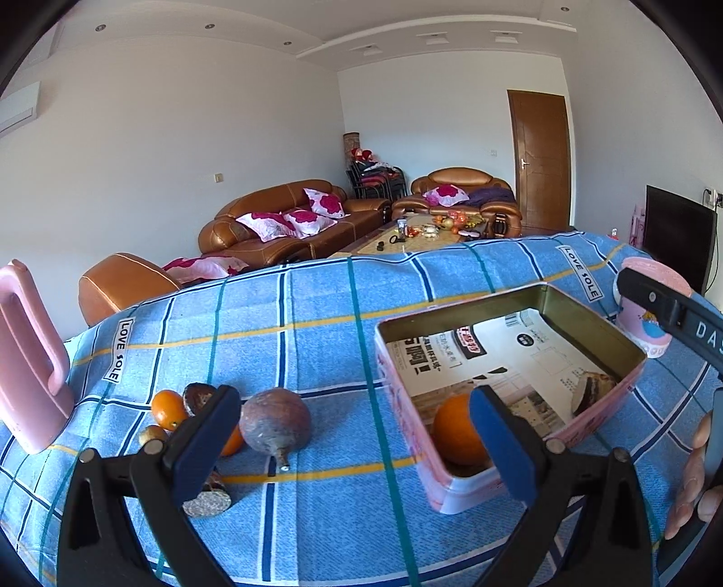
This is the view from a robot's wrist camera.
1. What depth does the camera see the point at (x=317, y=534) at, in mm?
Roughly 116mm from the viewpoint.
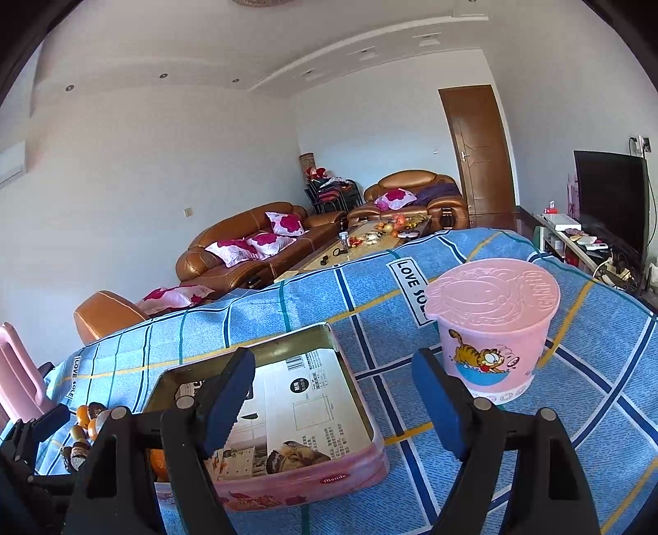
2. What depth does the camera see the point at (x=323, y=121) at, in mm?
Roughly 3732mm from the viewpoint.
